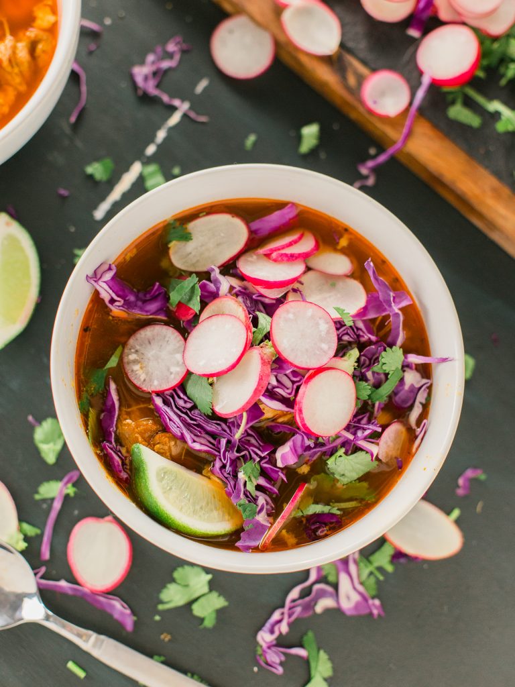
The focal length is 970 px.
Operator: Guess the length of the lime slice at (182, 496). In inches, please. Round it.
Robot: Probably 2 inches.
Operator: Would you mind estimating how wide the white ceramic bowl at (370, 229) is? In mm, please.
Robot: Maybe 154 millimeters.
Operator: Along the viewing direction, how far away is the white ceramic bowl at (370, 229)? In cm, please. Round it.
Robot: Roughly 37 centimeters from the viewpoint.
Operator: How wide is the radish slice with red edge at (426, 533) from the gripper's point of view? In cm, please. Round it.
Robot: Something like 3 centimeters.
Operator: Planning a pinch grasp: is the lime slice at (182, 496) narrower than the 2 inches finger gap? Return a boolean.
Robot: True
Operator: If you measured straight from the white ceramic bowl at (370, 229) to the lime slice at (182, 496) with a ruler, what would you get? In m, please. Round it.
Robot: It comes to 0.12 meters.
